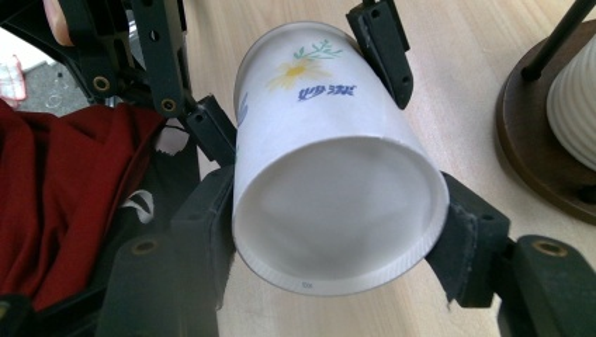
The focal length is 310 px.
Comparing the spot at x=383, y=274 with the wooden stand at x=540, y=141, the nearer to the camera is the spot at x=383, y=274.
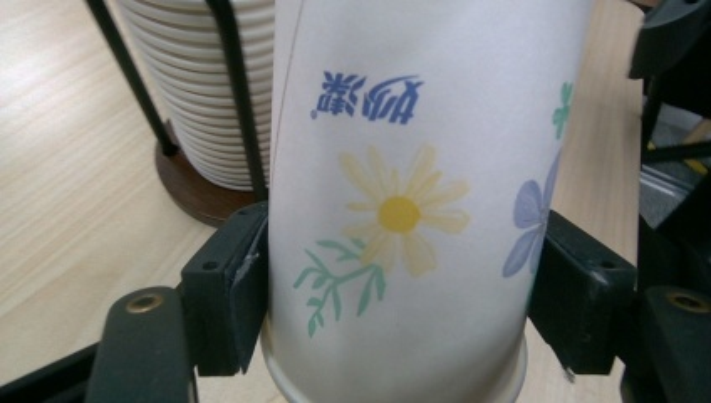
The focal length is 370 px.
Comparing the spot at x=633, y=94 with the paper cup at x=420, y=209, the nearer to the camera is the paper cup at x=420, y=209.
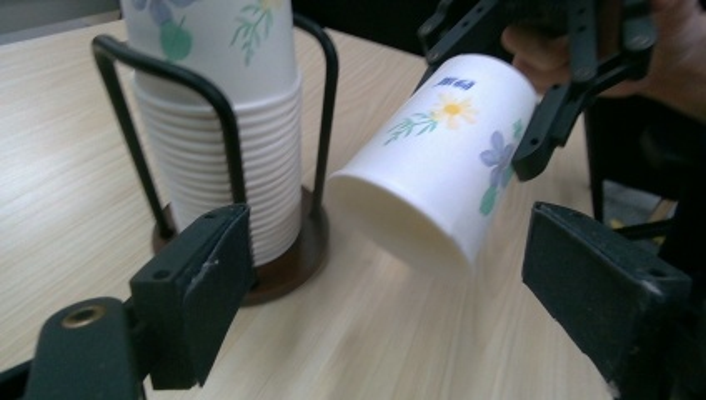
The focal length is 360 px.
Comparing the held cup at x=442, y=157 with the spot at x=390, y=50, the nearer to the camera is the held cup at x=442, y=157.
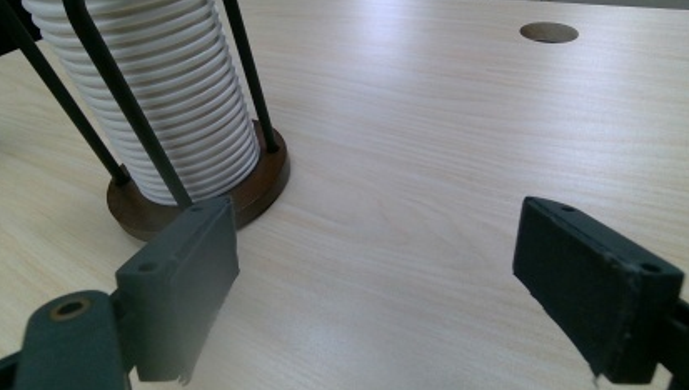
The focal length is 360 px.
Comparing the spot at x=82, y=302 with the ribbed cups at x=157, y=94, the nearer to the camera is the spot at x=82, y=302.
